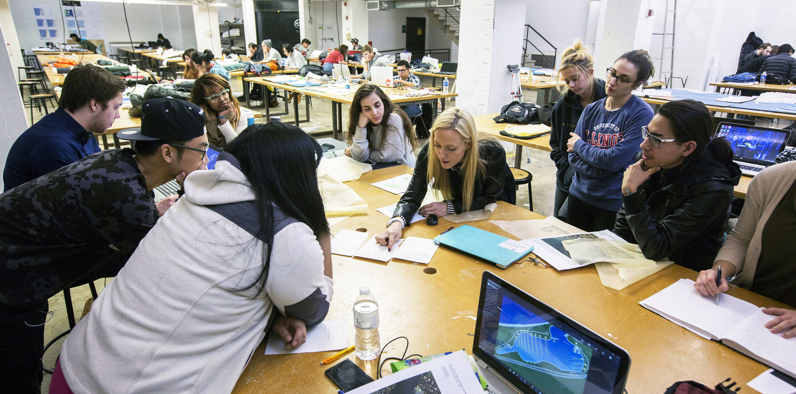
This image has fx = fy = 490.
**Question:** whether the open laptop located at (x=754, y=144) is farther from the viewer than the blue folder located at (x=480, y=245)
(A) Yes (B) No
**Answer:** (A)

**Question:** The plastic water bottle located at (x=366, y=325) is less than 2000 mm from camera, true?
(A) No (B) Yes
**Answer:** (B)

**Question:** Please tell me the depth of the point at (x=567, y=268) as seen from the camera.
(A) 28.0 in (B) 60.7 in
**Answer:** (B)

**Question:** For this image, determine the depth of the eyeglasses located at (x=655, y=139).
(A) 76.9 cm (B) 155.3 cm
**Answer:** (B)

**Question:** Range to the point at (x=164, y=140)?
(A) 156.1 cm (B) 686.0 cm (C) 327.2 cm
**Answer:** (A)

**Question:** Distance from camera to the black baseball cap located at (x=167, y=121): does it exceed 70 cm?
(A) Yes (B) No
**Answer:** (A)

